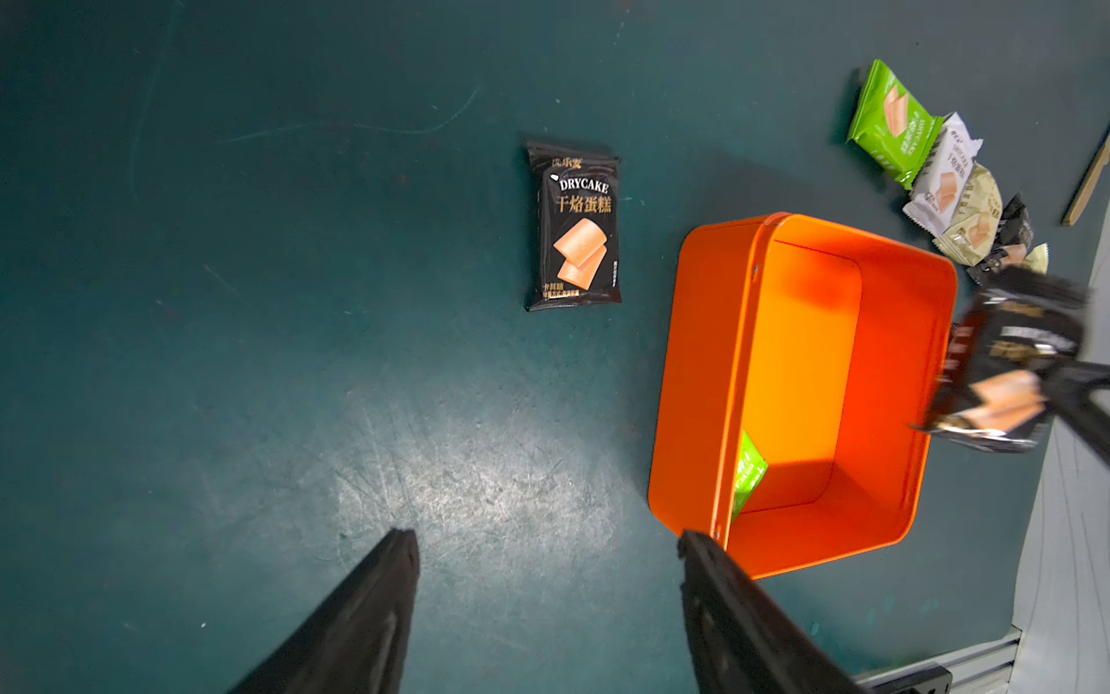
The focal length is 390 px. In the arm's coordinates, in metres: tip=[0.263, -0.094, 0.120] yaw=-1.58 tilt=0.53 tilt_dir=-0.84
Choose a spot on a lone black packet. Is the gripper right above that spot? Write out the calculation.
Lone black packet: pixel (573, 226)
Going straight down, the gripper lands at: (463, 421)
Offset right in the picture ≈ 0.053 m
Offset up in the picture ≈ 0.088 m
Picture right, in the arm's axes = (cos(yaw), sin(yaw)) = (cos(-1.58), sin(-1.58)) = (-0.009, -1.000)
Picture up, in the arm's axes = (-sin(yaw), cos(yaw)) = (1.000, -0.009)
Move = offset right · picture right + offset up · picture up = 0.053 · (-0.009, -1.000) + 0.088 · (1.000, -0.009) = (0.088, -0.054) m
Goal = tip + move = (0.263, -0.094) + (0.088, -0.054) = (0.351, -0.148) m
Distance to move = √(0.088² + (-0.054)²) = 0.103 m
Lined up (within 0.02 m)? 0.103 ≥ 0.02, so no
